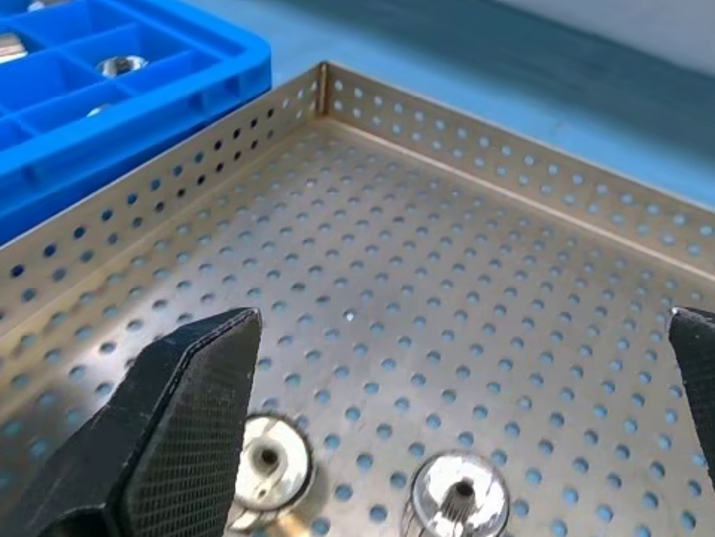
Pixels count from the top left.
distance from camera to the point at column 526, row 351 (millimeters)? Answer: Roughly 267 millimeters from the viewpoint.
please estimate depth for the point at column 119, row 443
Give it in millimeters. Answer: 62 millimeters.
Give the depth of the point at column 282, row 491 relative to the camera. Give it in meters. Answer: 0.19 meters, roughly.
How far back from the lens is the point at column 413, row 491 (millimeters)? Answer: Close to 195 millimeters.
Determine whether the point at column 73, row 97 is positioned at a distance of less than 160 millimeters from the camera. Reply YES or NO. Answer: NO.
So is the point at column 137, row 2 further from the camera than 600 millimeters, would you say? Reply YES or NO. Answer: NO.
